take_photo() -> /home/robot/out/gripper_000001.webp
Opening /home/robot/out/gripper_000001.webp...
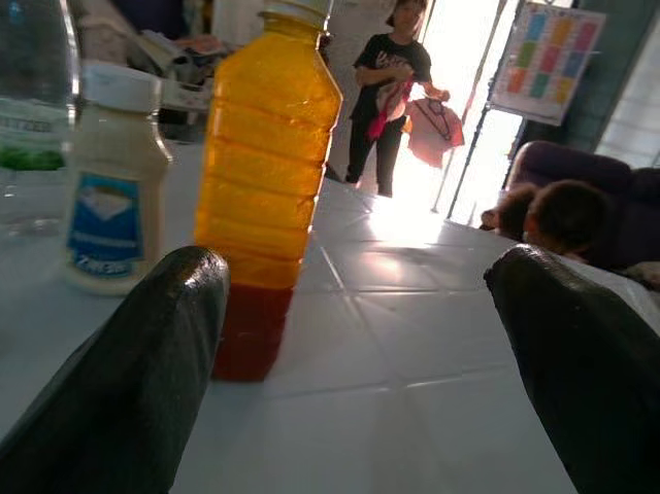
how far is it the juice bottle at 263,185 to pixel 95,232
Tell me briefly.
Around 12.6cm, point to point.

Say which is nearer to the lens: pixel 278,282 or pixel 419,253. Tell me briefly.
Pixel 278,282 sits closer.

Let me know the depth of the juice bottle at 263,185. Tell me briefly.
Roughly 19.3cm from the viewpoint.

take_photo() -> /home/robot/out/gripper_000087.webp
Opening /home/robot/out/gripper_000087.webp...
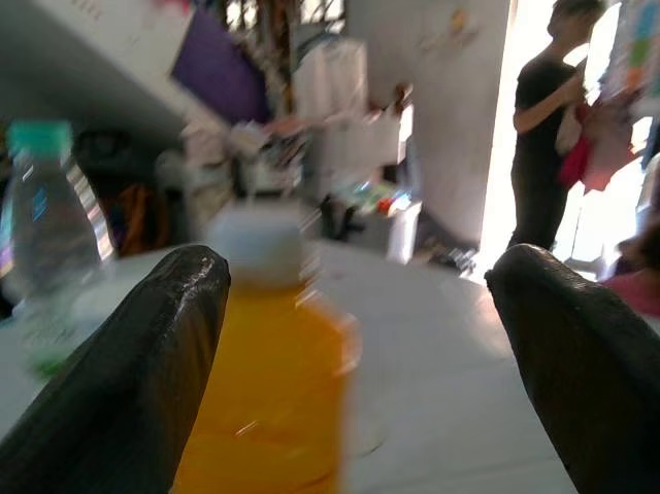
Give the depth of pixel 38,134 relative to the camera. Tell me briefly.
Maybe 25.8cm.

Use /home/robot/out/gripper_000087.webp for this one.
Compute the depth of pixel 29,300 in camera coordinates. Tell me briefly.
The camera is 26.8cm from pixel 29,300.

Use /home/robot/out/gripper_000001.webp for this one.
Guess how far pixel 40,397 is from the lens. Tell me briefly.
I'd estimate 6.2cm.

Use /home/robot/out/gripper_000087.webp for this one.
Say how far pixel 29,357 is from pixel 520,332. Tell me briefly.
Roughly 31.4cm in a straight line.

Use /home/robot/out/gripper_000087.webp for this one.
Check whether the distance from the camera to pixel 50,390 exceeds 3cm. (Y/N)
Y.

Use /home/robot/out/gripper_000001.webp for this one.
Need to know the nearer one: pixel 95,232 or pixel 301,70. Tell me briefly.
Pixel 301,70, I think.

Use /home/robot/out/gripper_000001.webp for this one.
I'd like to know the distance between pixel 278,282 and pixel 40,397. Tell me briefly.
Just about 15.0cm.

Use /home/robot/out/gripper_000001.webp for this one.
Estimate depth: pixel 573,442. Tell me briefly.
Close to 7.1cm.

